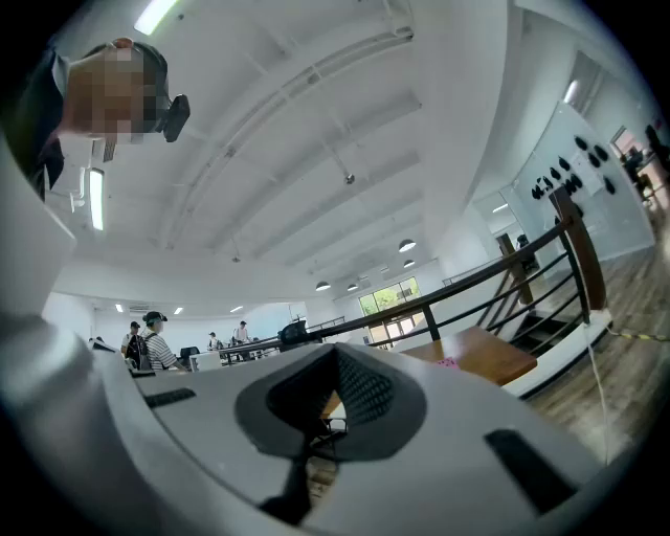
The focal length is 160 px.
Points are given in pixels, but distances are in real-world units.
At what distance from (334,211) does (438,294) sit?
354.0 centimetres

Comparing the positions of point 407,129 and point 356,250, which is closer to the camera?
point 407,129

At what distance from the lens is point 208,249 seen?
363.9 centimetres

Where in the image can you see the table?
(477,352)

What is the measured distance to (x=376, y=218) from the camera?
4.728 meters

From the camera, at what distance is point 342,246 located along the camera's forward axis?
553.8 centimetres

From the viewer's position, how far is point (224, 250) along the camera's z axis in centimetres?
398.4

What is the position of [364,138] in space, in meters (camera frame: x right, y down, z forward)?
(0.533, -2.240, 2.324)

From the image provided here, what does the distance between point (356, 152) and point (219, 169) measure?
2361 millimetres

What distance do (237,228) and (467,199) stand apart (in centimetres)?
490.1

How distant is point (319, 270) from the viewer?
6.365m

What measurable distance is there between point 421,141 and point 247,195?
3.655m

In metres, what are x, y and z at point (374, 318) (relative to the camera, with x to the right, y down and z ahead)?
(0.305, 0.410, 1.162)

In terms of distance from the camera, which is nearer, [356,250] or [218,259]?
[218,259]

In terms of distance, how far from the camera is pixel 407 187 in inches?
150.74

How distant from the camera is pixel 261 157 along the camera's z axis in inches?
83.71

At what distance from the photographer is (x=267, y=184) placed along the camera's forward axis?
268.6 centimetres

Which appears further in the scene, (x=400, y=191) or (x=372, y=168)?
(x=400, y=191)
